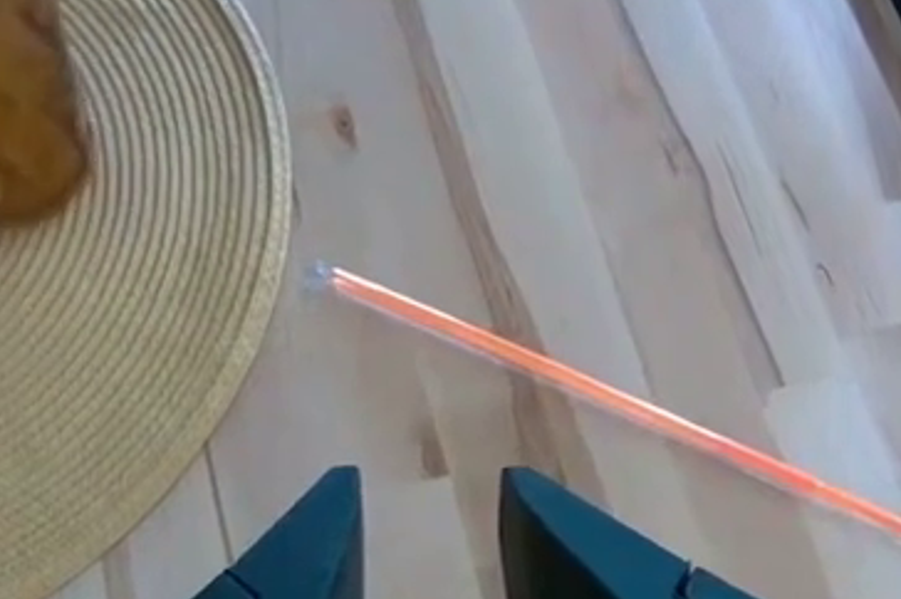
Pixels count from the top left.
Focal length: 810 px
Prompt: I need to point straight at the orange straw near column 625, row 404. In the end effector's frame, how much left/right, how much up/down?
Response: The gripper should go 8.8 centimetres right and 6.7 centimetres down.

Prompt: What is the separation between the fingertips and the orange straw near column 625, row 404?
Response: About 22.6 centimetres straight-line.

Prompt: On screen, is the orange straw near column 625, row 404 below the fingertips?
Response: No.

